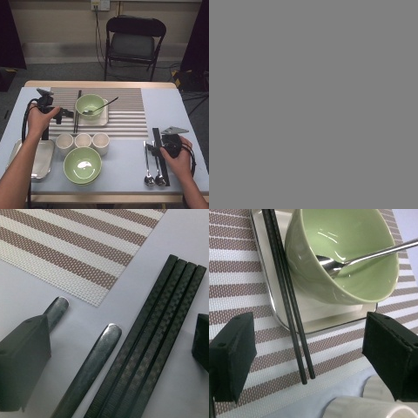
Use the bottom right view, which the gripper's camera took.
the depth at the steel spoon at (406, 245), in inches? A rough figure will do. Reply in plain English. In camera coordinates, the steel spoon at (406, 245) has a depth of 8 in.
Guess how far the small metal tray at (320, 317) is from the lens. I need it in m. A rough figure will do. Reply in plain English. The camera is separated from the small metal tray at (320, 317) by 0.21 m.
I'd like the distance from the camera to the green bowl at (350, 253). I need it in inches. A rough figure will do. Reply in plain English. The estimated depth of the green bowl at (350, 253) from the camera is 9 in.
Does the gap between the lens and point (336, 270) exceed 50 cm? No.
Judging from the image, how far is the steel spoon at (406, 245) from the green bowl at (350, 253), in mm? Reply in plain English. distance from the steel spoon at (406, 245) to the green bowl at (350, 253) is roughly 57 mm
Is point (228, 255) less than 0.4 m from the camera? Yes.
